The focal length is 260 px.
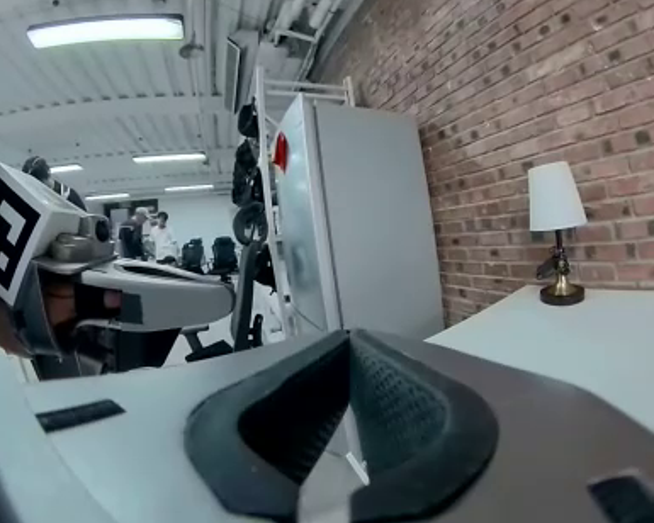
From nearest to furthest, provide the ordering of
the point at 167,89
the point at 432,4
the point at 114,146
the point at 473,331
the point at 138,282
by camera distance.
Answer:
the point at 138,282
the point at 473,331
the point at 432,4
the point at 167,89
the point at 114,146

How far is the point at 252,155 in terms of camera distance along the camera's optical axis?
73.45 inches

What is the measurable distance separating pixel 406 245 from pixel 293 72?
208.9cm

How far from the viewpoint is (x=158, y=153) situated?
396.1 cm

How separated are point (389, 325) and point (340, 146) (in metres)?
0.72

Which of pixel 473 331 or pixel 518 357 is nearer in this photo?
pixel 518 357

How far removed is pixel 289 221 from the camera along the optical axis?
1117 millimetres

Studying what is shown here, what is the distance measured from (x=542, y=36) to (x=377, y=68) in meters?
1.01

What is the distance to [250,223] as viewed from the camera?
0.96 m

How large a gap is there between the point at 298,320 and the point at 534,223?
1036 millimetres

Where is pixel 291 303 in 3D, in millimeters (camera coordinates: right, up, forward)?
(-183, -216, 1334)

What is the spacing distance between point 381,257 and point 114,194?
515.7cm

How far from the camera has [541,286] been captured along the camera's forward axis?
72.5cm

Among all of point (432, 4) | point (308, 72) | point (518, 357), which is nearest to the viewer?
point (518, 357)

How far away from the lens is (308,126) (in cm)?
80.3

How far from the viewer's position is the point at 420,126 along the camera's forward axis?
107.1 cm

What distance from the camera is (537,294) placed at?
67.0 centimetres

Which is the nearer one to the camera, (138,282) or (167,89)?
(138,282)

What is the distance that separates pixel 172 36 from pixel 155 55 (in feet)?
3.00

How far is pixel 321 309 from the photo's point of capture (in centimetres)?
93.0

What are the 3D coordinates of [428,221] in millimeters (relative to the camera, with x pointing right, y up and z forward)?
(447, 164, 1055)

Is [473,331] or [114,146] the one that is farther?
[114,146]

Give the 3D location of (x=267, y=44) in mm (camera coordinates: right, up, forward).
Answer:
(-533, 1730, 1590)
